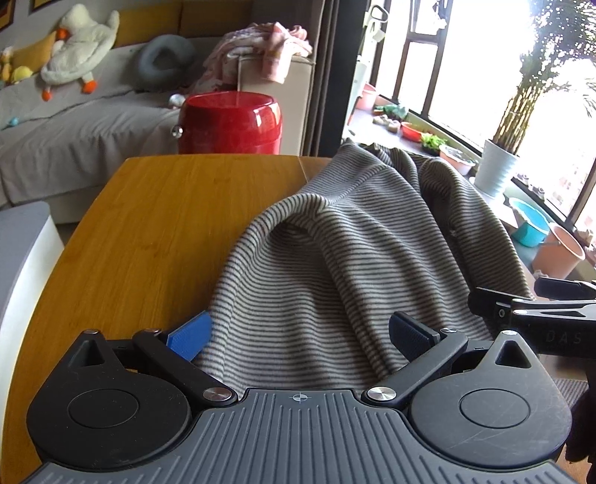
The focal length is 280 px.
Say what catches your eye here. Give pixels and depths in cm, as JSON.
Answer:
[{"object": "red pot", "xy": [231, 123], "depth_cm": 53.5}, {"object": "grey sofa", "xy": [75, 130], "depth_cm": 71.0}, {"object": "grey striped garment", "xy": [335, 268], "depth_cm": 20.8}, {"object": "wooden table", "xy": [149, 223], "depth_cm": 25.5}]

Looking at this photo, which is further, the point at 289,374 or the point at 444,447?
the point at 289,374

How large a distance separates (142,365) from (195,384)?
0.112 ft

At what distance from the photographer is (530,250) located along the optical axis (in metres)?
1.278

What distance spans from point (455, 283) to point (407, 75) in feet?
11.961

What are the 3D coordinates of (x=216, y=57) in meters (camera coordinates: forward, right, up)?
(0.753, -0.277, 0.636)

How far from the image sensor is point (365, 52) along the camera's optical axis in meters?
3.308

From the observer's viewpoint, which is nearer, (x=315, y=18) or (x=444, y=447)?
(x=444, y=447)

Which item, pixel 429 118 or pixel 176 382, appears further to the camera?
pixel 429 118

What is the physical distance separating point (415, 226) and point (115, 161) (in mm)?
945

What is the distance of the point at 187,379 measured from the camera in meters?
0.068

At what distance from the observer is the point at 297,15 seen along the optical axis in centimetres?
92.1

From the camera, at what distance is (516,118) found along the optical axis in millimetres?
1298

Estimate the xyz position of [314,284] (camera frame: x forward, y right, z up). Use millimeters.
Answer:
(210, 12, -29)

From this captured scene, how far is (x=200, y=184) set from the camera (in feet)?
1.049

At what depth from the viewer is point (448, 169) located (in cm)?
27.4

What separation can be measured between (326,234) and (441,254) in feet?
0.346

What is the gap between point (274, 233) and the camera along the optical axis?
0.769ft
